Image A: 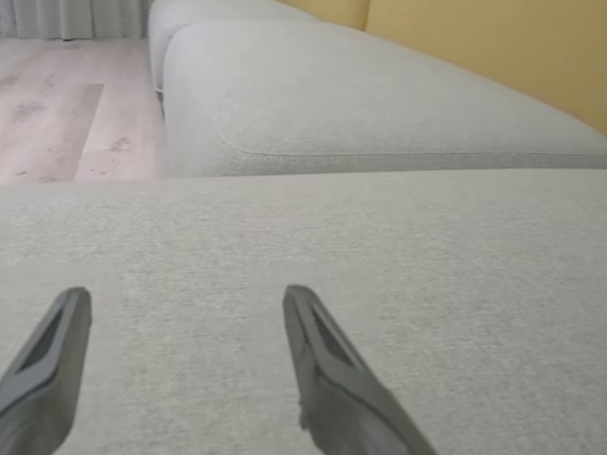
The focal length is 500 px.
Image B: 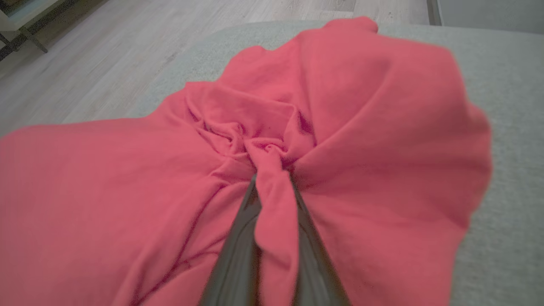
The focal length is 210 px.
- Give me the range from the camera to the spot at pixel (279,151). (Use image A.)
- 598 millimeters
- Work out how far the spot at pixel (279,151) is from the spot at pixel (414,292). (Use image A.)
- 363 millimeters
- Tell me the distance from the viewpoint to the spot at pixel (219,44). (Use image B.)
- 208 millimeters
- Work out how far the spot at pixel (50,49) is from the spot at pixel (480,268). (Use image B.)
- 1764 millimeters
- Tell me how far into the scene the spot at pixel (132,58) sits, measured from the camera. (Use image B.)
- 893 millimeters
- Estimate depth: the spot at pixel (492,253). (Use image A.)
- 312 millimeters
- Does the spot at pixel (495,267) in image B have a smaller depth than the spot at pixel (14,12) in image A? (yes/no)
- Yes
